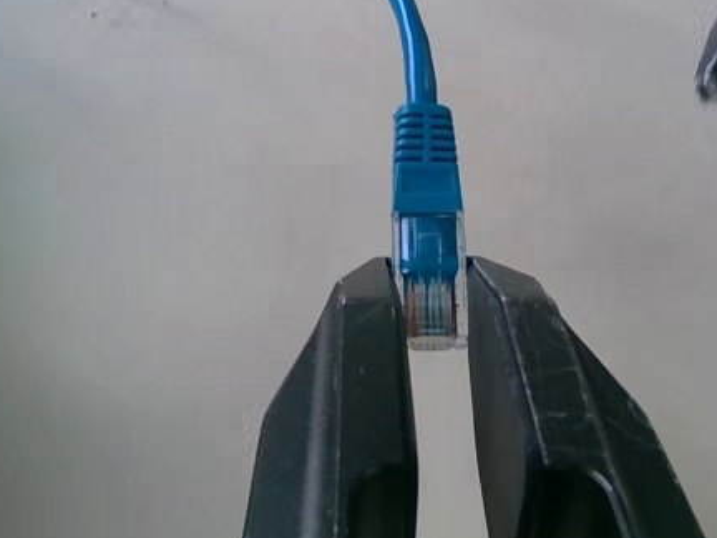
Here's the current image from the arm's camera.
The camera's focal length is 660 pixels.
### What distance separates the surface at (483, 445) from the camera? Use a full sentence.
The camera sees the surface at (483, 445) at a depth of 7.7 centimetres.

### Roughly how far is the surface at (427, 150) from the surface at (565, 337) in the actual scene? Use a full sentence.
The direct distance between the surface at (427, 150) and the surface at (565, 337) works out to 4.0 centimetres.

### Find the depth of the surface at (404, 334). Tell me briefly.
The depth of the surface at (404, 334) is 7.6 centimetres.

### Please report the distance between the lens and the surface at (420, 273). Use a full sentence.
The distance between the lens and the surface at (420, 273) is 9.5 centimetres.

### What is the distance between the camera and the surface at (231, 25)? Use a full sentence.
The distance between the lens and the surface at (231, 25) is 21.5 centimetres.

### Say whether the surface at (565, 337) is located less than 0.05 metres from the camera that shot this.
No.

